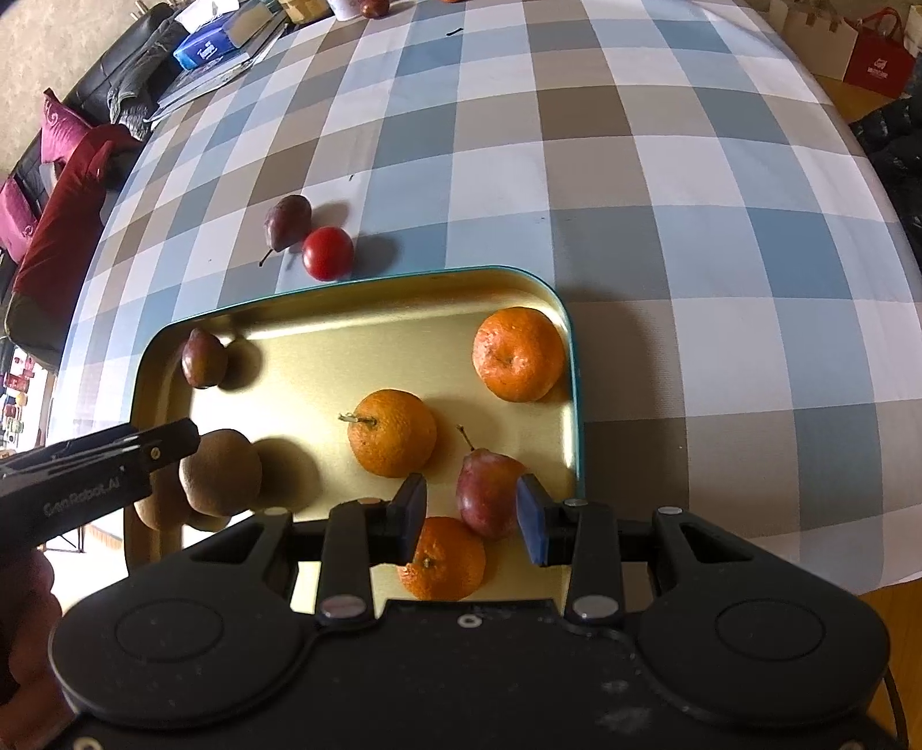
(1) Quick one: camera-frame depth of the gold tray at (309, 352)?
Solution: Roughly 25.5 cm.
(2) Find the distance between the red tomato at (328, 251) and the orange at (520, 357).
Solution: That's roughly 14.1 cm.
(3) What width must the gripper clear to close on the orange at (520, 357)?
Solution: Maybe 4.1 cm.
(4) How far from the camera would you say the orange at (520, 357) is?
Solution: About 19.0 cm from the camera.
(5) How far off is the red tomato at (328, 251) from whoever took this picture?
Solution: Somewhere near 24.6 cm.
